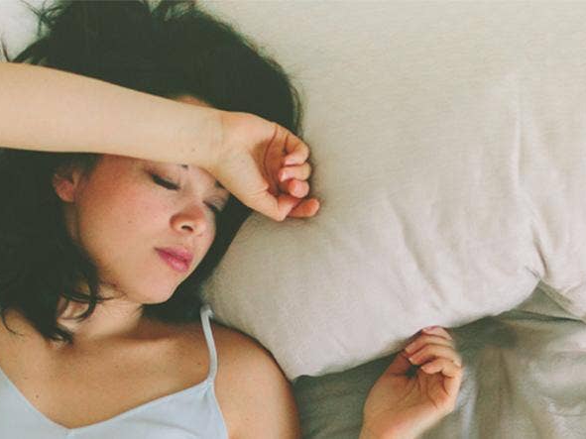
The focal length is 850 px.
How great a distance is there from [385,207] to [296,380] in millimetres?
350

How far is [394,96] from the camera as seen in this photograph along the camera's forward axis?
0.82 metres

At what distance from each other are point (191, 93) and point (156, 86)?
1.5 inches

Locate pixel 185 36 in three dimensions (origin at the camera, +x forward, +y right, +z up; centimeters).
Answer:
(95, -12, 20)

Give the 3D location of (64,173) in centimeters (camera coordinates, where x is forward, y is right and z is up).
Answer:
(97, -25, 5)

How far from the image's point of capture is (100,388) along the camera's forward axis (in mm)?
966

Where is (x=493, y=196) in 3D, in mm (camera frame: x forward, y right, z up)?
(794, 190, 22)

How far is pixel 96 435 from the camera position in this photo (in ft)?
3.01

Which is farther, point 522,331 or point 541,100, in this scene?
point 522,331

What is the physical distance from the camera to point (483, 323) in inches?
42.1

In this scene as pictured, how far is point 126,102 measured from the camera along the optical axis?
0.84 meters

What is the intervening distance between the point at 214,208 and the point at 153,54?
19 centimetres

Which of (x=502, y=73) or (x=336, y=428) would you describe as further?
(x=336, y=428)

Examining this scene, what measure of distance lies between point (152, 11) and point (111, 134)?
20 cm

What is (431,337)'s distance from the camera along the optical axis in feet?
3.09

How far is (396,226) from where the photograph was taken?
836 mm

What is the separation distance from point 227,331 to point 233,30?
0.35 meters

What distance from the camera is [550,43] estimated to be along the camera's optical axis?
779mm

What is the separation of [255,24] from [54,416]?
47 cm

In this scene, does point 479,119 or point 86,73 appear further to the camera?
point 86,73

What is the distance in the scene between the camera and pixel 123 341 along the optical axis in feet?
3.38
